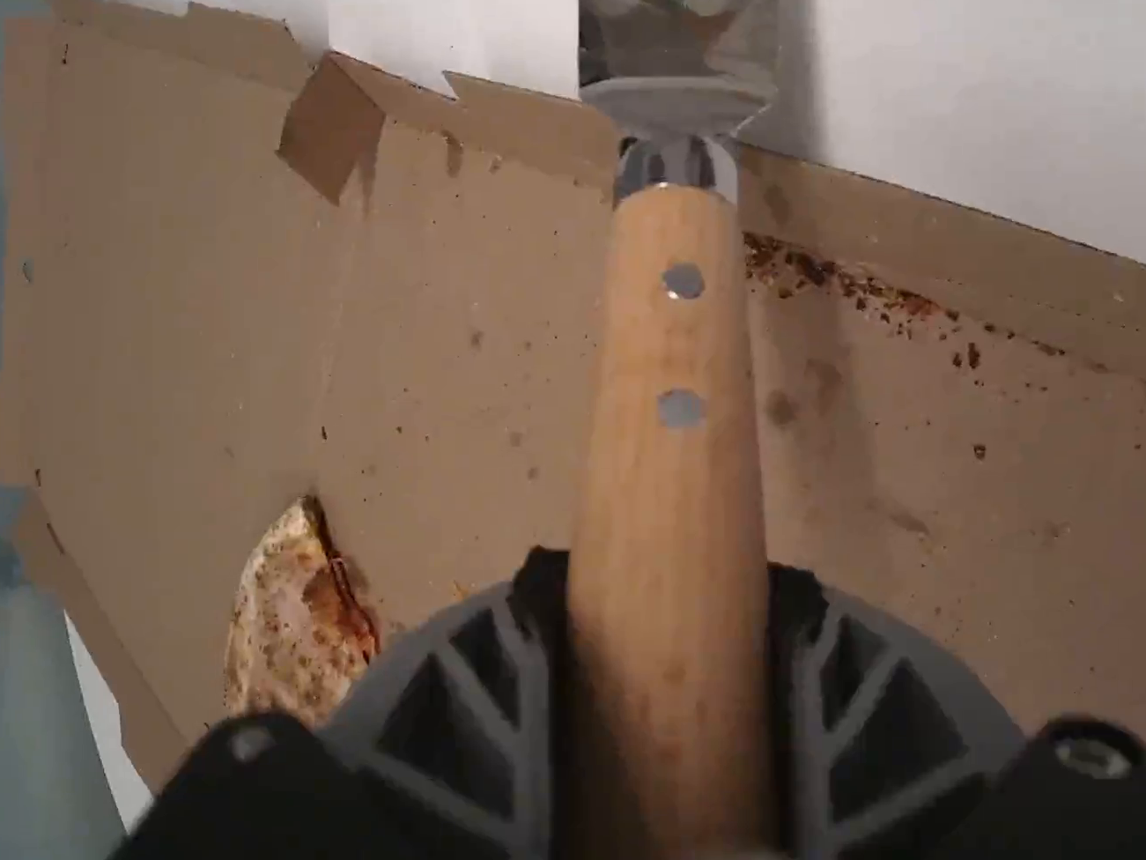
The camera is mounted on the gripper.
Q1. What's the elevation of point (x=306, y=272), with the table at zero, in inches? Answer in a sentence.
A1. Its height is 0.0 inches.

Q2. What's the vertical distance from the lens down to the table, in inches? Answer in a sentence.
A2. The camera is at 8.5 inches.

